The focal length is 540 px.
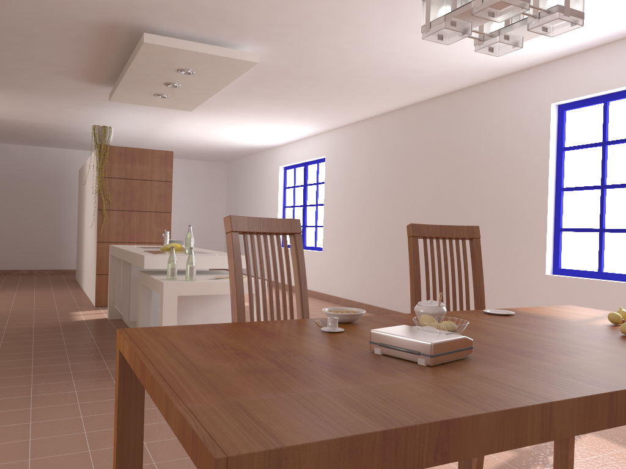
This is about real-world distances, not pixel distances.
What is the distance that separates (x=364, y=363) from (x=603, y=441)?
7.29 feet

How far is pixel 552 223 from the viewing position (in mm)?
4566

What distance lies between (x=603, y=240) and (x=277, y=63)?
307 centimetres

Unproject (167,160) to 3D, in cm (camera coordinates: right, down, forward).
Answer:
(-188, -95, 703)

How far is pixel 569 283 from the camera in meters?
4.34

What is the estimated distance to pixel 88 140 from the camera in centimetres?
954

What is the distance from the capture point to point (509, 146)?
492cm

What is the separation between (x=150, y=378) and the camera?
3.37ft

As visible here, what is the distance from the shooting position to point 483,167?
205 inches

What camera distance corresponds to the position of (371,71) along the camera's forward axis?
4.96m

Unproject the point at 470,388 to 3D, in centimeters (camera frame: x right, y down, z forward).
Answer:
(29, 28, 98)

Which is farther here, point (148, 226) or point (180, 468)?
point (148, 226)

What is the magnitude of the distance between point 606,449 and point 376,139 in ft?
15.8

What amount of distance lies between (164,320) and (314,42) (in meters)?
2.40

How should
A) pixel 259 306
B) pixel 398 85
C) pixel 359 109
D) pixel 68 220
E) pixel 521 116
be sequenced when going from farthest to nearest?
pixel 68 220 > pixel 359 109 > pixel 398 85 > pixel 521 116 > pixel 259 306

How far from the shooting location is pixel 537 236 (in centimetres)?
462

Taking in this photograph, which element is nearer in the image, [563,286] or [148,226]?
[563,286]

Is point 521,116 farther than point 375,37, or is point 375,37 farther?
point 521,116

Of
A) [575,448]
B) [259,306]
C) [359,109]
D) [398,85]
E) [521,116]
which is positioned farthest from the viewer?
[359,109]

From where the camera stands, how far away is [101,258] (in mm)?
6682

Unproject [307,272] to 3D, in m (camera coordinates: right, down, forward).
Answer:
(-0.09, 0.59, 8.53)

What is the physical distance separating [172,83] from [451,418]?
4800mm

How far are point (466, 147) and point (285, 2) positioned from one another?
2.63m
